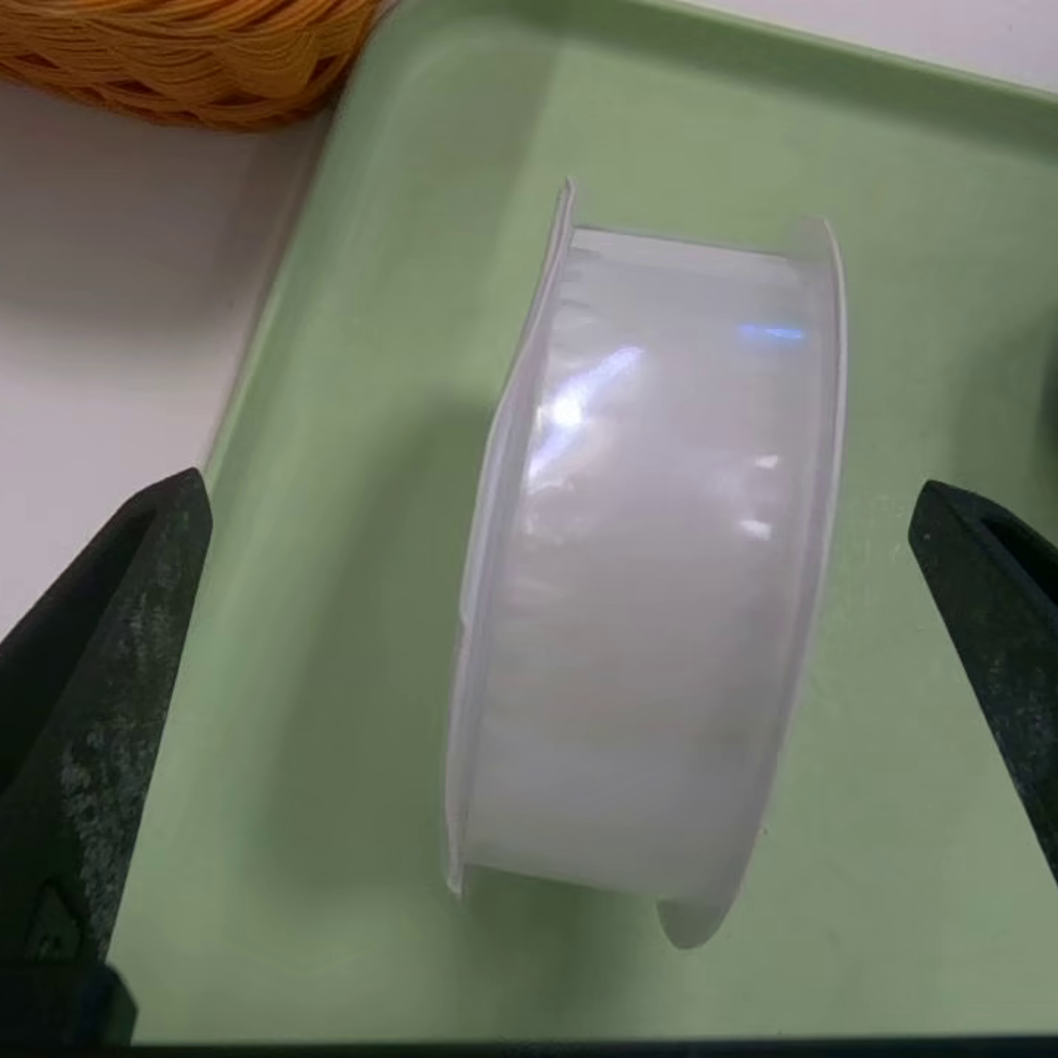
Q: how long the white container at x=651, y=587 is in cm? Answer in a sentence.
A: The longest visible dimension of the white container at x=651, y=587 is 8.2 cm.
Q: Tell me how wide the white container at x=651, y=587 is. Give it in cm. Answer in a sentence.
A: Width-wise, the white container at x=651, y=587 comes in at 3.7 cm.
Q: how far away is the white container at x=651, y=587 from the camera in this shot
Give it in cm. Answer in a sentence.
A: Seen from the camera, the white container at x=651, y=587 lies at a depth of 9.8 cm.
